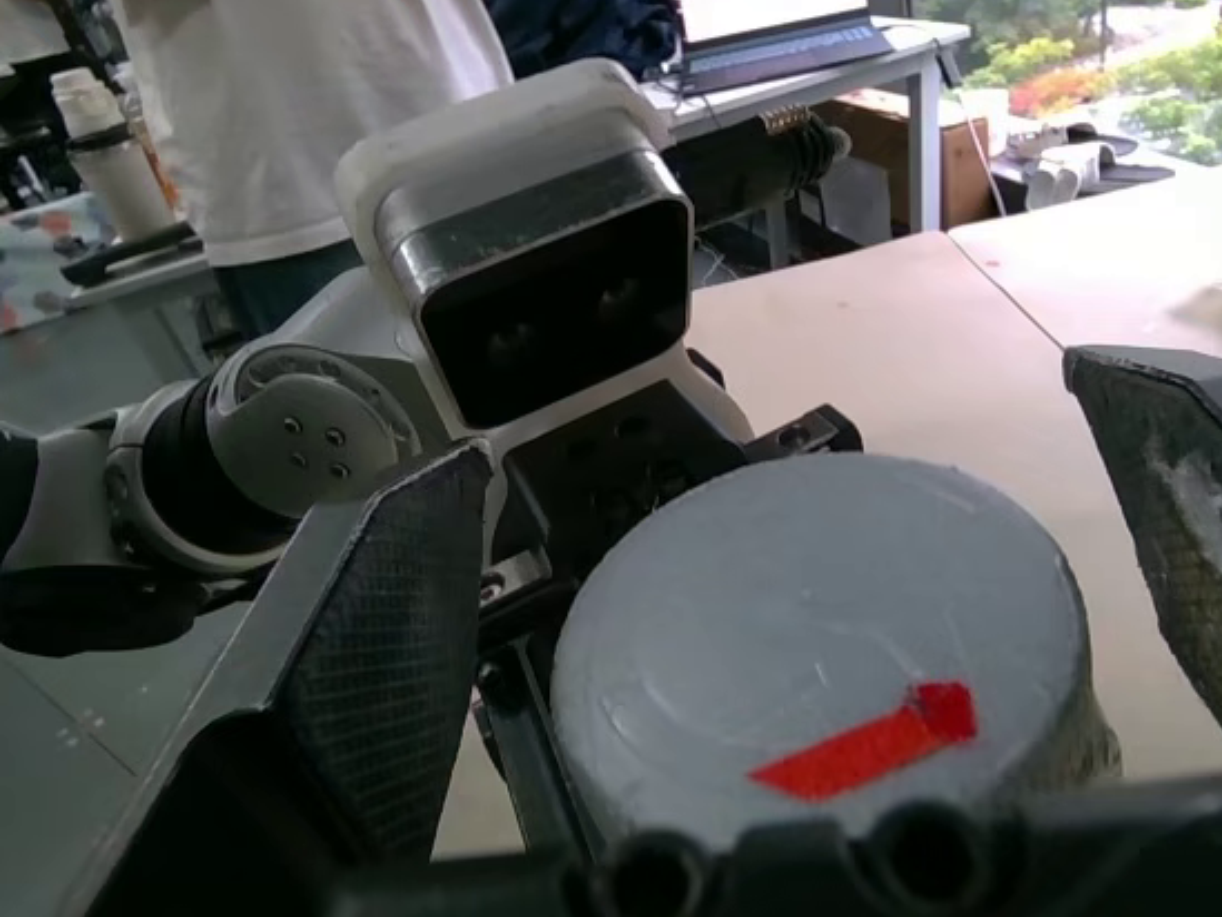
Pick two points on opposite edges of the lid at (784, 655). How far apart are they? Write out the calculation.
Physical size ≈ 4.9 cm
Endpoints: (552, 705), (1079, 592)
Apparent size = √((1079 - 552)² + (705 - 592)²) = 539 px
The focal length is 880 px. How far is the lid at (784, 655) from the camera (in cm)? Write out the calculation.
Distance = focal length × physical size / apparent size = 880 × 4.9 / 539 = 8.0 cm
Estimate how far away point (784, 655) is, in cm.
7.6
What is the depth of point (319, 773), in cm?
6.4
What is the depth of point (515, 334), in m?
0.125
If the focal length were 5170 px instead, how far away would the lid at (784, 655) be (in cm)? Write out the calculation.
Distance = focal length × physical size / apparent size = 5170 × 4.9 / 539 = 47.0 cm
